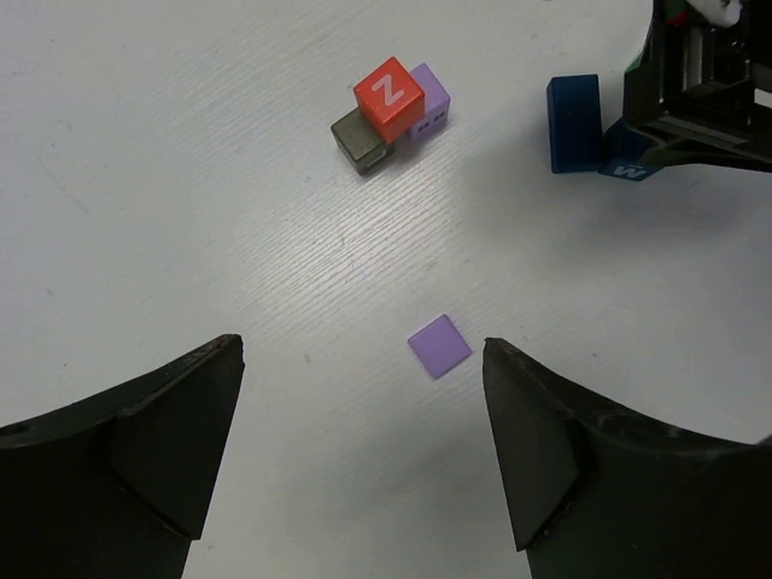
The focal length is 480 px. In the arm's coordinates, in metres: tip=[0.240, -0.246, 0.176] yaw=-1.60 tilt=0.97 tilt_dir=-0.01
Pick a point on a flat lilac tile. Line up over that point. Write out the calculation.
Flat lilac tile: pixel (437, 346)
Spot straight below the gripper: (379, 341)
Error right in the picture: about 0.038 m
Error up in the picture: about -0.003 m
Picture right, in the arm's axes = (cos(yaw), sin(yaw)) = (cos(-1.60), sin(-1.60)) = (-0.029, -1.000)
Picture up, in the arm's axes = (-sin(yaw), cos(yaw)) = (1.000, -0.029)
Move = error right * picture right + error up * picture up = 0.038 * (-0.029, -1.000) + (-0.003) * (1.000, -0.029) = (-0.004, -0.038) m
Target = tip + move = (0.240, -0.246) + (-0.004, -0.038) = (0.236, -0.284) m
Distance to move = sqrt((-0.004)^2 + (-0.038)^2) = 0.038 m
Lined up before the move (within 0.02 m)? 0.038 >= 0.02, so no
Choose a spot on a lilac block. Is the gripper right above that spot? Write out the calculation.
Lilac block: pixel (432, 91)
Spot straight below the gripper: (379, 341)
Error right in the picture: about 0.034 m
Error up in the picture: about 0.154 m
Picture right, in the arm's axes = (cos(yaw), sin(yaw)) = (cos(-1.60), sin(-1.60)) = (-0.029, -1.000)
Picture up, in the arm's axes = (-sin(yaw), cos(yaw)) = (1.000, -0.029)
Move = error right * picture right + error up * picture up = 0.034 * (-0.029, -1.000) + 0.154 * (1.000, -0.029) = (0.153, -0.038) m
Target = tip + move = (0.240, -0.246) + (0.153, -0.038) = (0.393, -0.284) m
Distance to move = sqrt(0.153^2 + (-0.038)^2) = 0.158 m
Lined up (within 0.02 m)? 0.158 >= 0.02, so no
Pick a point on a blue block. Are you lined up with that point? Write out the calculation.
Blue block: pixel (574, 122)
Spot straight below the gripper: (379, 341)
Error right in the picture: about 0.124 m
Error up in the picture: about 0.139 m
Picture right, in the arm's axes = (cos(yaw), sin(yaw)) = (cos(-1.60), sin(-1.60)) = (-0.029, -1.000)
Picture up, in the arm's axes = (-sin(yaw), cos(yaw)) = (1.000, -0.029)
Move = error right * picture right + error up * picture up = 0.124 * (-0.029, -1.000) + 0.139 * (1.000, -0.029) = (0.135, -0.128) m
Target = tip + move = (0.240, -0.246) + (0.135, -0.128) = (0.375, -0.374) m
Distance to move = sqrt(0.135^2 + (-0.128)^2) = 0.186 m
Lined up (within 0.02 m)? 0.186 >= 0.02, so no
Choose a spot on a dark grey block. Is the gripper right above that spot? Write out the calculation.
Dark grey block: pixel (358, 142)
Spot straight below the gripper: (379, 341)
Error right in the picture: about -0.013 m
Error up in the picture: about 0.123 m
Picture right, in the arm's axes = (cos(yaw), sin(yaw)) = (cos(-1.60), sin(-1.60)) = (-0.029, -1.000)
Picture up, in the arm's axes = (-sin(yaw), cos(yaw)) = (1.000, -0.029)
Move = error right * picture right + error up * picture up = -0.013 * (-0.029, -1.000) + 0.123 * (1.000, -0.029) = (0.123, 0.009) m
Target = tip + move = (0.240, -0.246) + (0.123, 0.009) = (0.363, -0.237) m
Distance to move = sqrt(0.123^2 + 0.009^2) = 0.123 m
Lined up (within 0.02 m)? 0.123 >= 0.02, so no
